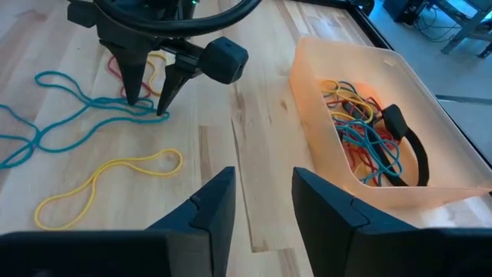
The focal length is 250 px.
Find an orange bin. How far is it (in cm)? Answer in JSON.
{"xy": [373, 68], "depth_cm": 43.6}
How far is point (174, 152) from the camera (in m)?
0.284
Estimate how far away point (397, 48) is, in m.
2.615
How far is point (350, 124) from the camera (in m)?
0.345
